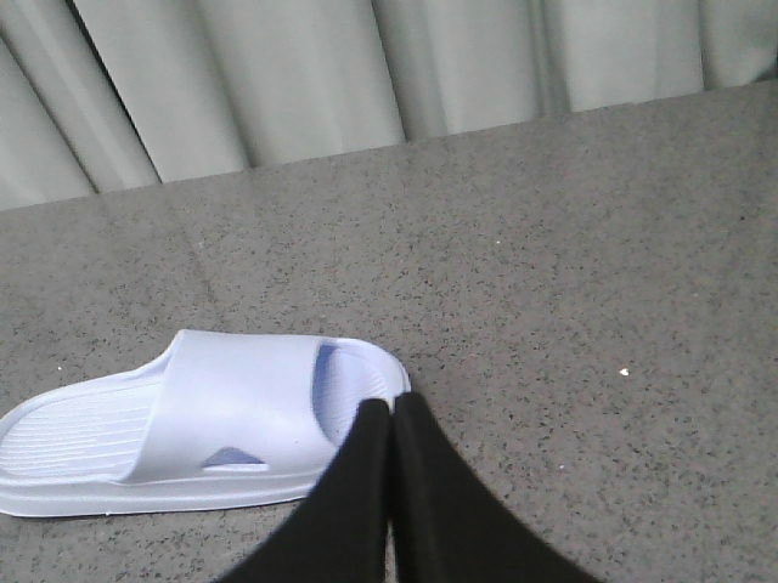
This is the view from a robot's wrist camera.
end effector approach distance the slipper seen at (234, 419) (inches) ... 5.9
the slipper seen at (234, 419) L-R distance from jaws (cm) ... left: 7.6
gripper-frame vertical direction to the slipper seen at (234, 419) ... down
